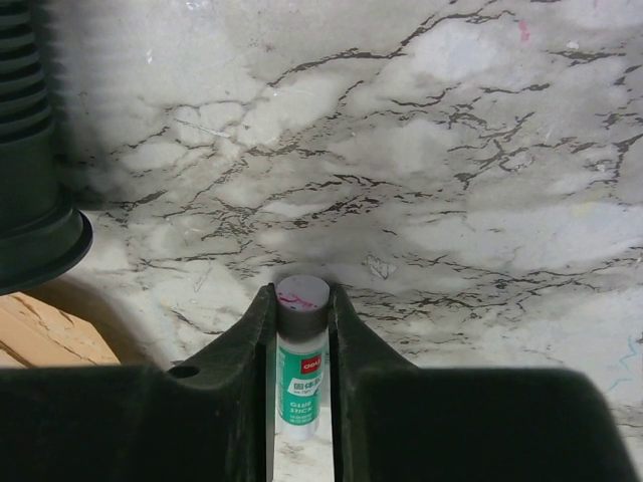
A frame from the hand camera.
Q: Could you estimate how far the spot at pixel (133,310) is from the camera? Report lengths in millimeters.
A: Around 175 mm
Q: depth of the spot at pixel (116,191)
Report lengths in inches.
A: Around 5.5 in
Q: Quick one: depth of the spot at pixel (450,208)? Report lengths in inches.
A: Around 4.9 in
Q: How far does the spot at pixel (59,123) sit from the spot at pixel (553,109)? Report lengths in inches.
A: Around 5.9 in
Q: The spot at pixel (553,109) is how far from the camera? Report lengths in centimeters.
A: Around 10.4 cm
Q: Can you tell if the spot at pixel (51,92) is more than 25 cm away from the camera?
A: No
